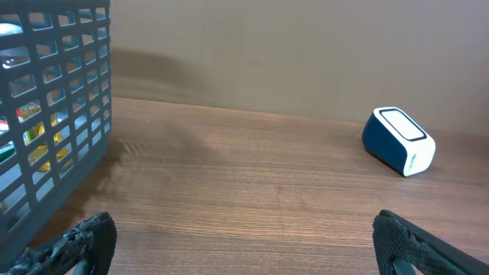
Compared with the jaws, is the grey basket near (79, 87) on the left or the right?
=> Left.
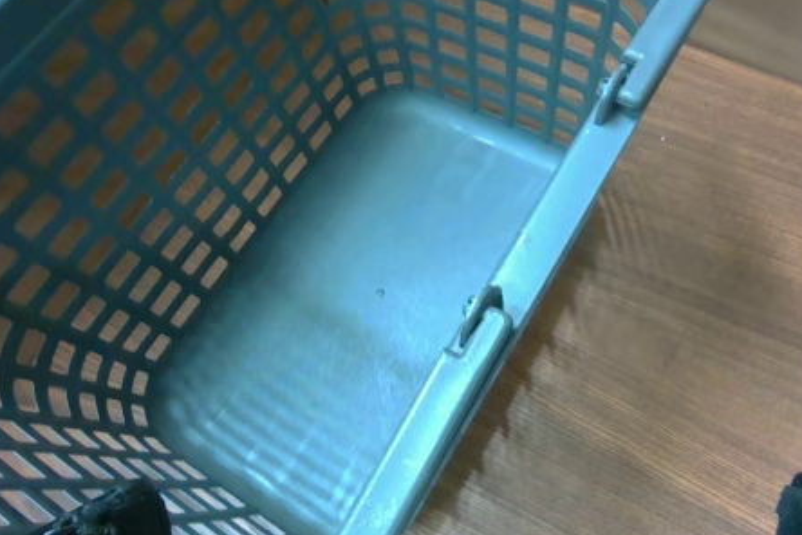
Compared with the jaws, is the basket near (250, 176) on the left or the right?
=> Left.
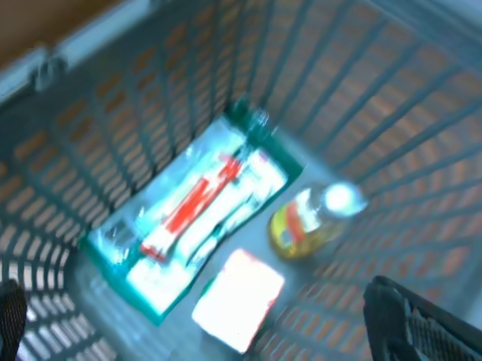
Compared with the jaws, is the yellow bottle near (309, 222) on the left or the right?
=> Right.
